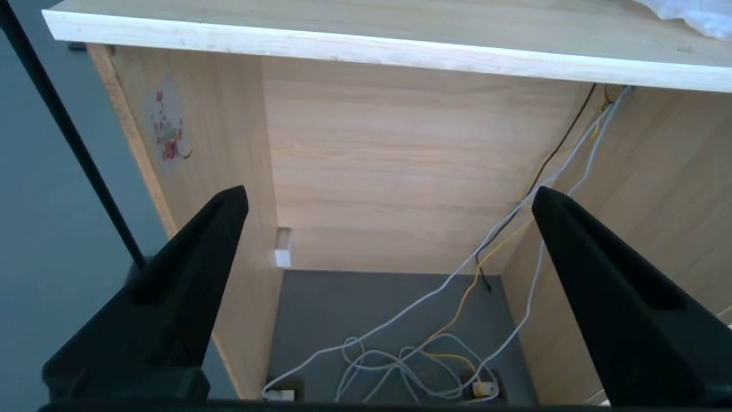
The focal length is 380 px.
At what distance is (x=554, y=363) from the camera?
99.1 cm

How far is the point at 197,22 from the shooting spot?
24.8 cm

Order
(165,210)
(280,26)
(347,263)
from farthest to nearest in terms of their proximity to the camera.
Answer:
(347,263)
(165,210)
(280,26)

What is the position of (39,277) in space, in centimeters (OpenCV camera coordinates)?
(-98.6, 17.1, 113.5)

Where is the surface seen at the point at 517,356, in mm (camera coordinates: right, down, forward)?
(446, 403, 1114)

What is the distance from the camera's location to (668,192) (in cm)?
67.7

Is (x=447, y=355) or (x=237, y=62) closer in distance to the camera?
(x=237, y=62)

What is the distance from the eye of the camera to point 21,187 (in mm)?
1264

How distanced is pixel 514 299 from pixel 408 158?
595 mm

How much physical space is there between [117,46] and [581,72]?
1.134 feet

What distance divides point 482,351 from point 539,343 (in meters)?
0.160

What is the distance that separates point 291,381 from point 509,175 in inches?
31.41

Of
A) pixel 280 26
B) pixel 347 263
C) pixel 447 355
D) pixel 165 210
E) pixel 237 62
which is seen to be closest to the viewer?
pixel 280 26

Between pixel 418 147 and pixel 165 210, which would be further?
pixel 418 147

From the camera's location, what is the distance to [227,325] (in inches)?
24.56

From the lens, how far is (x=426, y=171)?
95.2 centimetres

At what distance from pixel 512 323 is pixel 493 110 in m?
0.680

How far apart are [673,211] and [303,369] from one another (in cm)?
91.7

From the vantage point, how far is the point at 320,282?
3.956 ft

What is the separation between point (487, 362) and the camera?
1.098 m

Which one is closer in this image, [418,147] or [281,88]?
[281,88]

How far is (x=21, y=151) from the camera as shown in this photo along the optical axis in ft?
4.398

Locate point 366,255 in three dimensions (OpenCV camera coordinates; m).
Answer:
(0.002, 0.116, 1.196)
